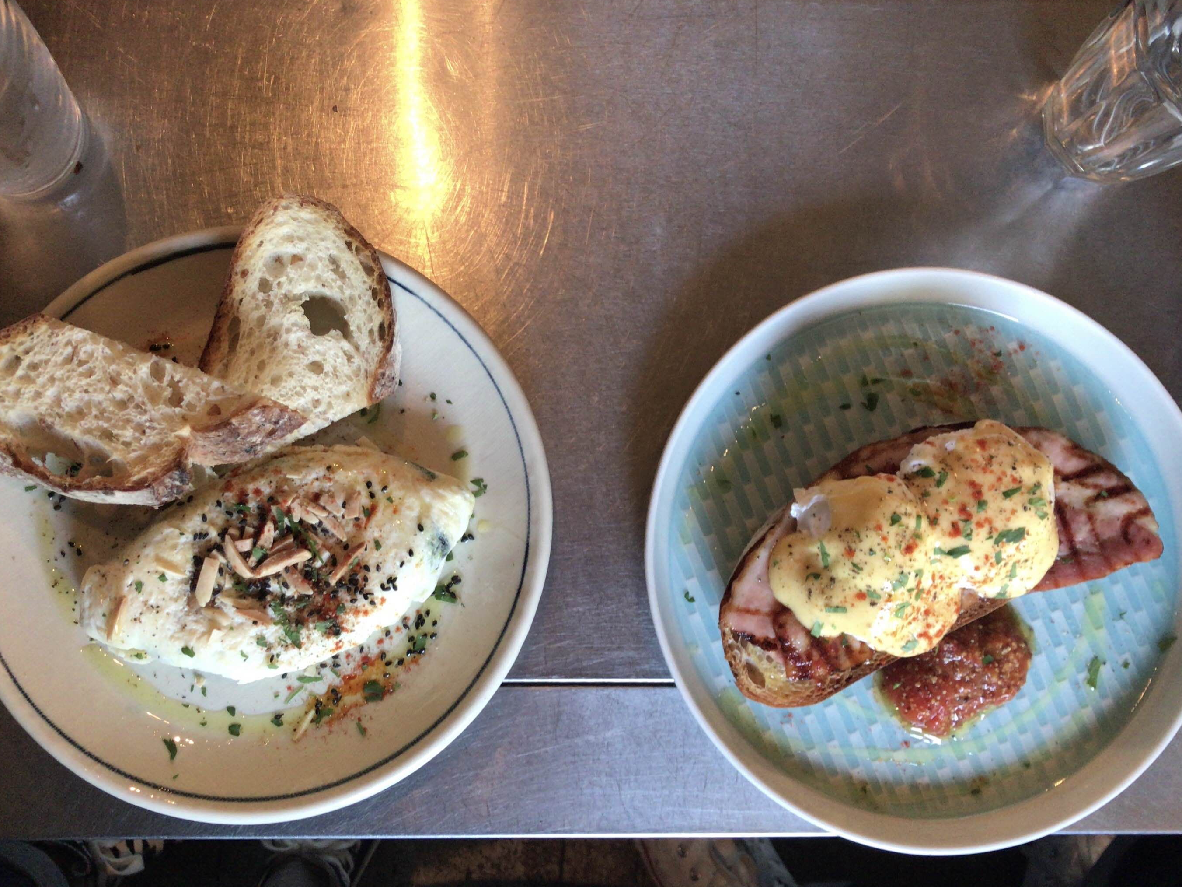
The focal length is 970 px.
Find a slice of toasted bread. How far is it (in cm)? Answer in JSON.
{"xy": [105, 415], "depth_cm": 40.4}
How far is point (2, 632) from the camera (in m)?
0.416
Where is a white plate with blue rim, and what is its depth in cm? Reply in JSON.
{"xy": [213, 712], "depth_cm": 43.2}
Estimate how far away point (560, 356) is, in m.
0.472
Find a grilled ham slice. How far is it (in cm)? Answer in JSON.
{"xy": [844, 659], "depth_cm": 42.7}
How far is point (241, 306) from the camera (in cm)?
41.4
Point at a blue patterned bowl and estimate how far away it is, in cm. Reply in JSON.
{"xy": [1075, 629], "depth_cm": 45.5}
